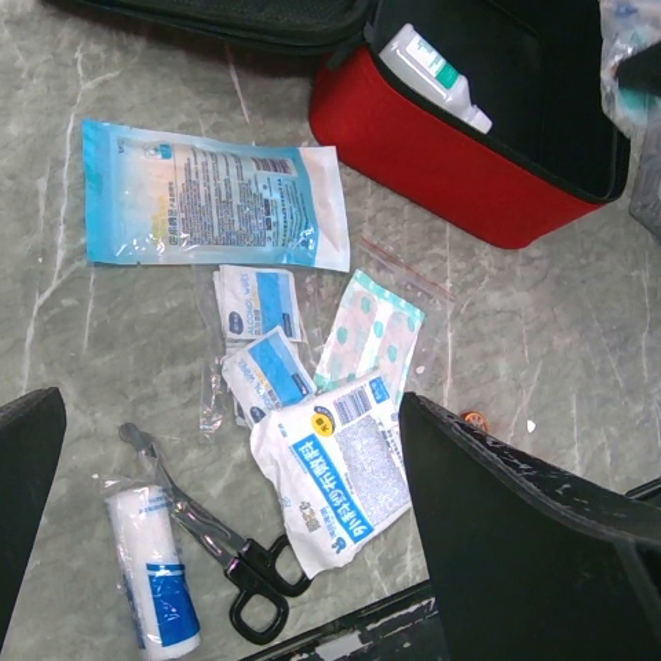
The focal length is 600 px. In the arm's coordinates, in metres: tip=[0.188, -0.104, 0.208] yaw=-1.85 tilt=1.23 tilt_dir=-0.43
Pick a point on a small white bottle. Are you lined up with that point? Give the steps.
Small white bottle: at (411, 58)
Where the gripper would land if it went straight down: (96, 466)
Error right in the picture ≈ 0.187 m
Error up in the picture ≈ 0.293 m
Picture right, in the arm's axes = (cos(yaw), sin(yaw)) = (cos(-1.85), sin(-1.85)) = (-0.276, -0.961)
Picture up, in the arm's axes = (-sin(yaw), cos(yaw)) = (0.961, -0.276)
Move = error right * picture right + error up * picture up = 0.187 * (-0.276, -0.961) + 0.293 * (0.961, -0.276) = (0.230, -0.261) m
Target = tip + move = (0.188, -0.104) + (0.230, -0.261) = (0.418, -0.365) m
Distance to move = sqrt(0.230^2 + (-0.261)^2) = 0.348 m
Lined up (within 0.02 m)? 0.348 >= 0.02, so no
